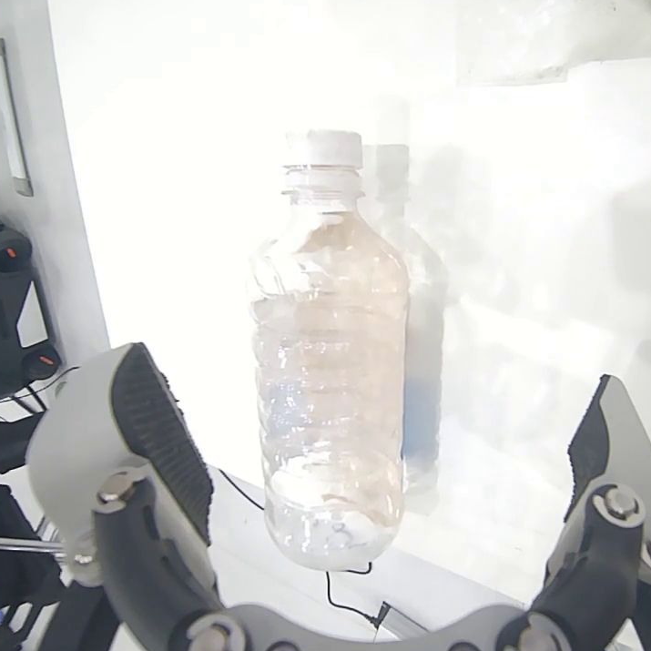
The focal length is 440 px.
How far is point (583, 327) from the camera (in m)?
0.163
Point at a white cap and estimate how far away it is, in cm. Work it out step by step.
Pixel: (311, 147)
Endpoints: (289, 148), (362, 150)
Size in pixels = √((362 - 289)² + (150 - 148)²) = 73 px
Actual size ≈ 2.5 cm
Depth = focal length × actual size / size in pixels = 440 × 2.5 / 73 = 15.1 cm
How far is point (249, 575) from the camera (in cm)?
152.3
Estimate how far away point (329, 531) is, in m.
0.185
